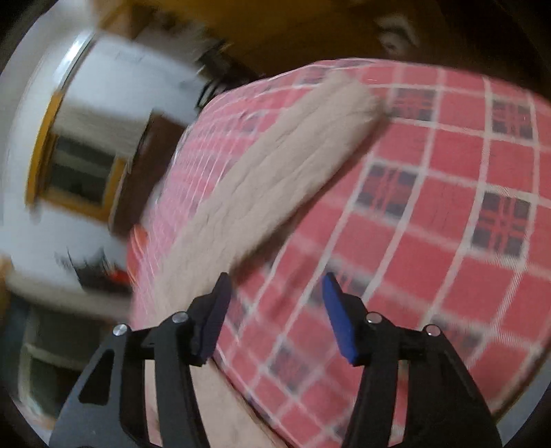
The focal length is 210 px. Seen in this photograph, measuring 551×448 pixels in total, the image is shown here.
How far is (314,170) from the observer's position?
0.705 feet

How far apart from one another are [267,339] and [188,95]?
291.2 cm

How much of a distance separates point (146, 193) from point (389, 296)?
299.5 centimetres

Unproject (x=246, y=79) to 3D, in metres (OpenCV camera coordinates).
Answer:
(-0.303, -1.451, 1.708)

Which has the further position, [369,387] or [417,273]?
[417,273]

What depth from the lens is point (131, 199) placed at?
2370mm

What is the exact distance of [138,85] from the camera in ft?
5.771

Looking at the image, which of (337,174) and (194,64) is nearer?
(337,174)

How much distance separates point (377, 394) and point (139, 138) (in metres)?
2.885

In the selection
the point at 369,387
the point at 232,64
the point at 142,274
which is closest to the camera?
the point at 369,387

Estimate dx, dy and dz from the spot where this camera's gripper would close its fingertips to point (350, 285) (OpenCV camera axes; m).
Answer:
(0.061, 0.013, 0.036)

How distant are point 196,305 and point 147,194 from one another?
9.731 feet

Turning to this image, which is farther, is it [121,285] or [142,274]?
[121,285]

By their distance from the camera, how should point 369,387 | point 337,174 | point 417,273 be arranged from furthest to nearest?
point 337,174
point 417,273
point 369,387

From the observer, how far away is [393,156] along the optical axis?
0.165m

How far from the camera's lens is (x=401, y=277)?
5.48 inches

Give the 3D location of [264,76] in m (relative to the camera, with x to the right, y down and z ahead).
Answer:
(-0.119, -1.427, 1.643)

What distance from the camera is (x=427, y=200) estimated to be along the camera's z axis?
136 mm

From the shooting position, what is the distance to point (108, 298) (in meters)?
1.795

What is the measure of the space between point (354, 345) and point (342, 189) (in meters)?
0.155

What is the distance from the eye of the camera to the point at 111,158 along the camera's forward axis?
6.754 ft

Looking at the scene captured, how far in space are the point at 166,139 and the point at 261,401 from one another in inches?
109.91

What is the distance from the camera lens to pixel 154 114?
6.581ft

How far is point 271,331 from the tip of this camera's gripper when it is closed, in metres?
0.115

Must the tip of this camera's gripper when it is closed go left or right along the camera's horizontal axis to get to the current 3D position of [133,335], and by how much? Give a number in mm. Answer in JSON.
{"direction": "left", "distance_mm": 63}

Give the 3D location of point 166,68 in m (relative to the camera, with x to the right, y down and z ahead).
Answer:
(-1.401, -2.003, 1.848)

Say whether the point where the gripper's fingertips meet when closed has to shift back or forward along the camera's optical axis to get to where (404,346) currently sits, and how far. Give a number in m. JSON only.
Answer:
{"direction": "back", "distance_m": 0.065}
